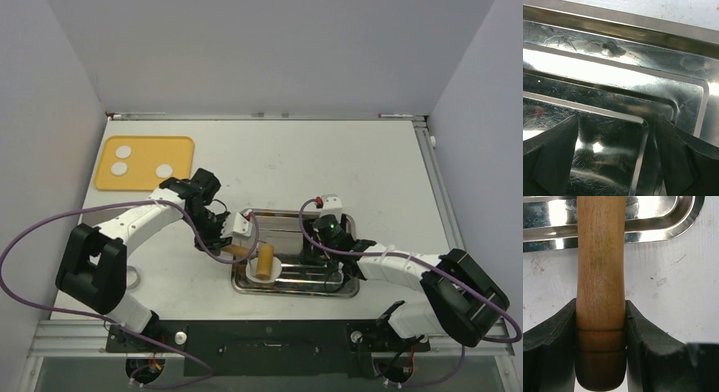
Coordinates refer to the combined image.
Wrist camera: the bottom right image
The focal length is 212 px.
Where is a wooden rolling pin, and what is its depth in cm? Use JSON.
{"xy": [600, 252], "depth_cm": 11.6}
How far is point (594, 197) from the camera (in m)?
0.12
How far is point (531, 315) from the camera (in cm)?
21.4
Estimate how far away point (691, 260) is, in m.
0.21
